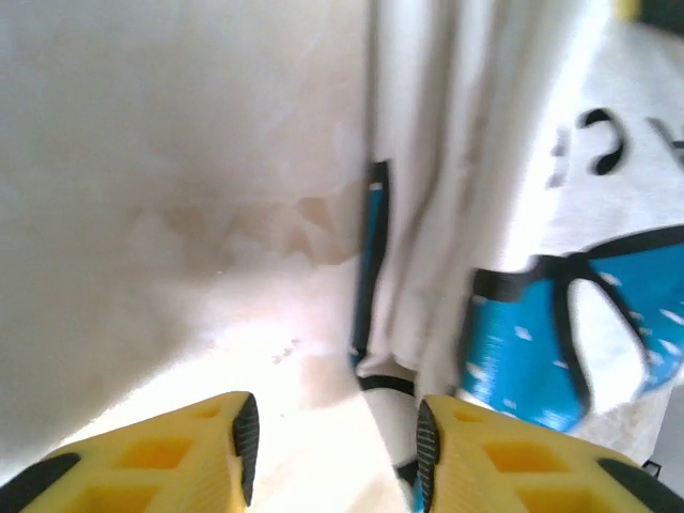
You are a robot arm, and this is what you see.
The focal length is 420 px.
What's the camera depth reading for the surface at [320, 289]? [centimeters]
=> 12.6
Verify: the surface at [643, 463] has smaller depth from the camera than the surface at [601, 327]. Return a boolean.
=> False
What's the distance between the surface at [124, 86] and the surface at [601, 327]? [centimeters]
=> 14.6
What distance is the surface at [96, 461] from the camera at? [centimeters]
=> 6.3
